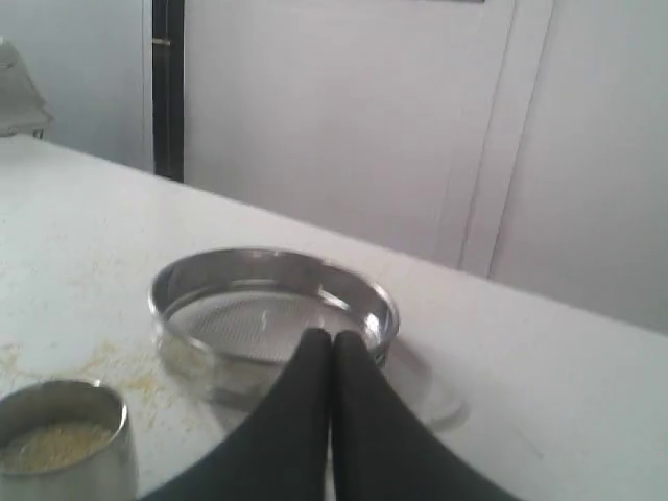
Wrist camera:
What's the camera's distance to the sieve @ 233,310? 50.4 cm
So is the sieve @ 233,310 left of the fingers, or right of them? left
